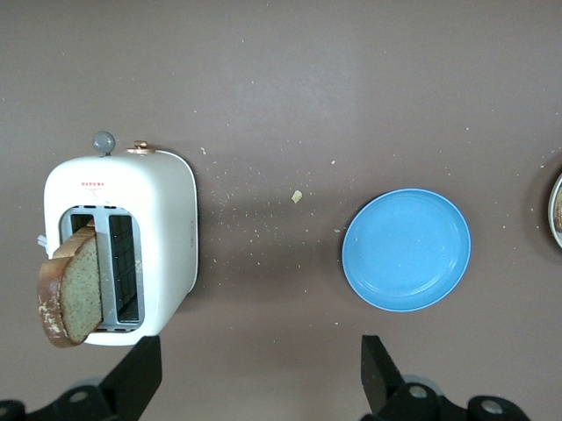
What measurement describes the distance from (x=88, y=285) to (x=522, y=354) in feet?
2.239

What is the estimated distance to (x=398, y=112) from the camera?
50.0 cm

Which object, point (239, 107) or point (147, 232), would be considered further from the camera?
point (239, 107)

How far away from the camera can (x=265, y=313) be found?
56.6cm

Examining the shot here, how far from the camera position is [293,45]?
0.479 m

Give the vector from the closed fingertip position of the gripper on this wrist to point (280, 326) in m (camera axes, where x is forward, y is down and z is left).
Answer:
(0.407, 0.127, -0.005)

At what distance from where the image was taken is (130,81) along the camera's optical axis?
48.8 cm

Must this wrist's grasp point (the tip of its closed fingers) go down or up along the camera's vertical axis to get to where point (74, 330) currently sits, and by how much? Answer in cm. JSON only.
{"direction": "down", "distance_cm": 5.3}

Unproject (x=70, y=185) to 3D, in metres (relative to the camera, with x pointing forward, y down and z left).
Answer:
(0.356, -0.030, 0.225)

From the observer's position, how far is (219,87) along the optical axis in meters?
0.490

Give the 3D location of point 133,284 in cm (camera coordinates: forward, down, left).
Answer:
(42.0, 8.7, 18.7)

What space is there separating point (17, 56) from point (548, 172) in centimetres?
80.3

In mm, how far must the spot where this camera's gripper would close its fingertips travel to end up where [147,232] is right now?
250

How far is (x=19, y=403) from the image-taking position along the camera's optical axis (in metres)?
0.101

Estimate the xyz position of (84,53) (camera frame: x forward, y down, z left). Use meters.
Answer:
(0.479, -0.229, 0.283)

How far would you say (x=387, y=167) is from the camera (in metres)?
0.516

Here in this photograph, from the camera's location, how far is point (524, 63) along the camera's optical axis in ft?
1.593

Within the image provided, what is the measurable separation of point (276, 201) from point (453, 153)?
0.915 feet

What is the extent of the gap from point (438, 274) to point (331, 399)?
291 millimetres

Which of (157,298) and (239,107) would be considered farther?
(239,107)

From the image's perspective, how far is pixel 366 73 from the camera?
488 mm

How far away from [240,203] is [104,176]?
0.210m

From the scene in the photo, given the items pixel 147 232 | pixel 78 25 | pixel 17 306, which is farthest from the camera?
pixel 17 306

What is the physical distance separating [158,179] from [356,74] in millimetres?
312

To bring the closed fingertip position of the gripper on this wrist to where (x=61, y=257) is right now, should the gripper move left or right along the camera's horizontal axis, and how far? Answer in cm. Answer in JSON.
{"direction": "left", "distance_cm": 20.3}

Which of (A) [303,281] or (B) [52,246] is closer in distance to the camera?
(B) [52,246]

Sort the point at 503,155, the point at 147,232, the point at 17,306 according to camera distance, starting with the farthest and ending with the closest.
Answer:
1. the point at 17,306
2. the point at 503,155
3. the point at 147,232
